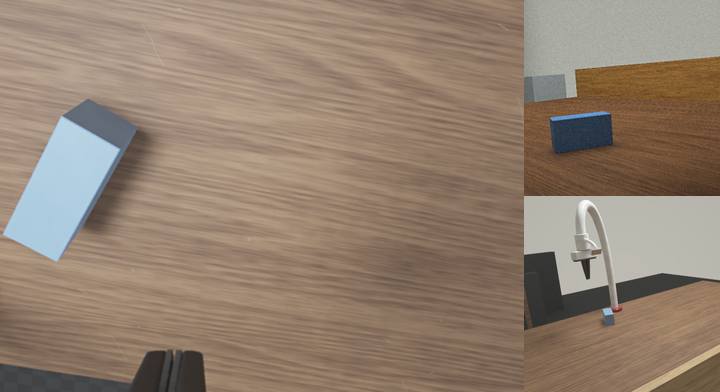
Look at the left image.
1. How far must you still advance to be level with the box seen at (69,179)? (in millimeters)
Only counting the approach direction, the box seen at (69,179) is forward of the fingertip plane by 198 millimeters.
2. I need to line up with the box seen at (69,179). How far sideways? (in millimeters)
The lateral move that lines the hand up with the box seen at (69,179) is 104 millimeters left.
